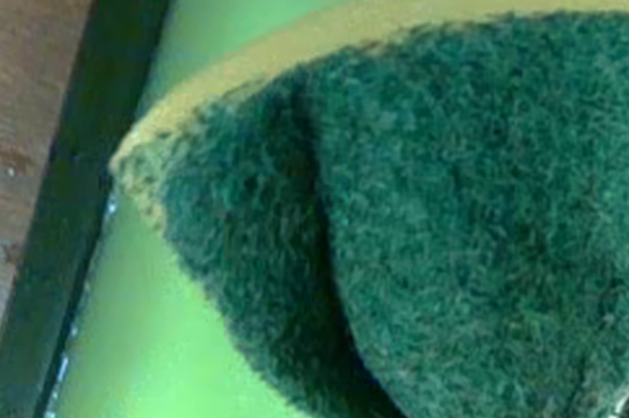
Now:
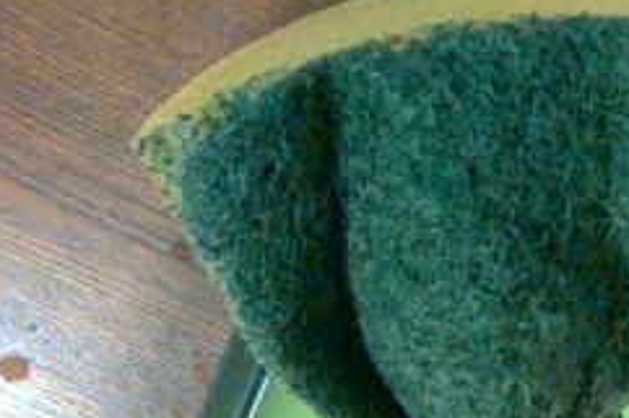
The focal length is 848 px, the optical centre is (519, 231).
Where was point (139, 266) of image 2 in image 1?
out of view
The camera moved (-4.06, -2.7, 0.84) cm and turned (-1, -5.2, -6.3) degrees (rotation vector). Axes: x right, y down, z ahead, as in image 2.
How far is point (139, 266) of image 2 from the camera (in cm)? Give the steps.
In image 1: out of view, so can't triangulate
Depth by eye ≈ 27.7 cm
